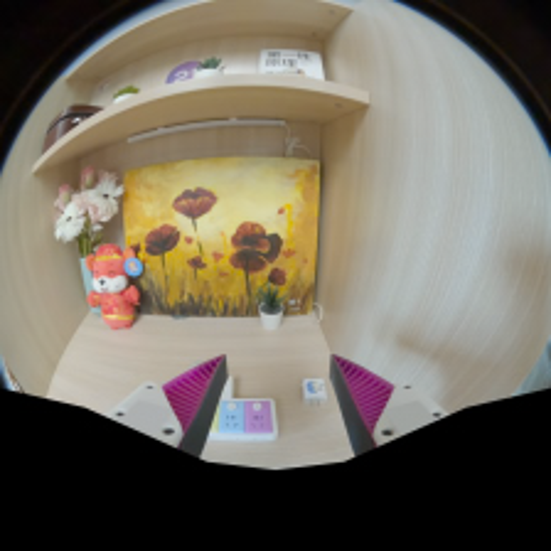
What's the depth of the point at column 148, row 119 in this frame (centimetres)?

Depth: 29.9 cm.

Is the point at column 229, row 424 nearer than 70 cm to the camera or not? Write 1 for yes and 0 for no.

1

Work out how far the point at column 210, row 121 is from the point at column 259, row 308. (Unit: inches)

I get 20.5 in.

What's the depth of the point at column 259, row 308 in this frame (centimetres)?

59.1 cm.

